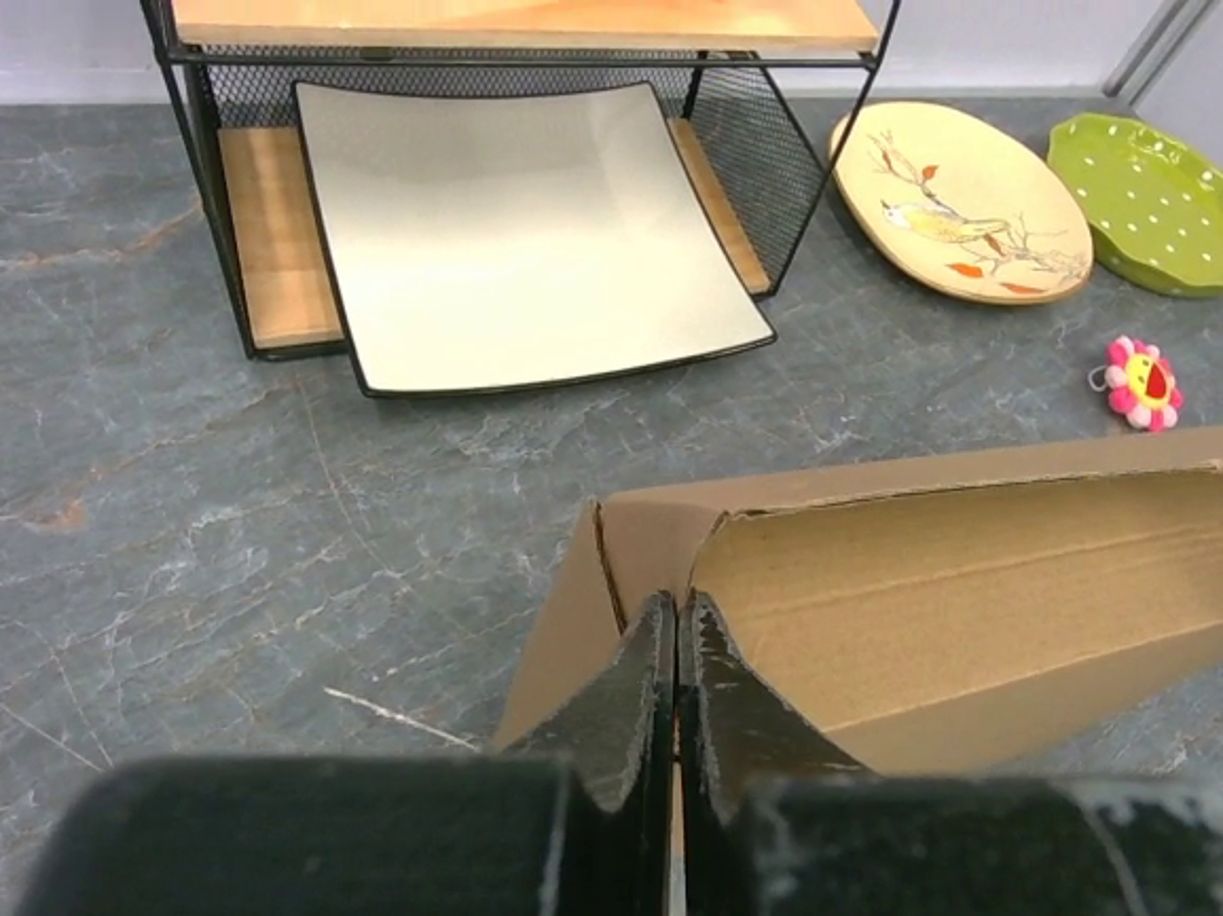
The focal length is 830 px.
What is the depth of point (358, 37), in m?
0.295
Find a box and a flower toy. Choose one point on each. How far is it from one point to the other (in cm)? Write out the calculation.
Box: pixel (953, 612), depth: about 20.9 cm
Flower toy: pixel (1139, 379), depth: about 53.3 cm
Difference in the image plane: about 25.1 cm
Depth difference = 53.3 - 20.9 = 32.4 cm
Straight-line distance = sqrt(difference in the image plane^2 + depth difference^2) = sqrt(25.1^2 + 32.4^2) = 41.0 cm
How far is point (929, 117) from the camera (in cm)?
62.5
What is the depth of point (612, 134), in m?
0.507
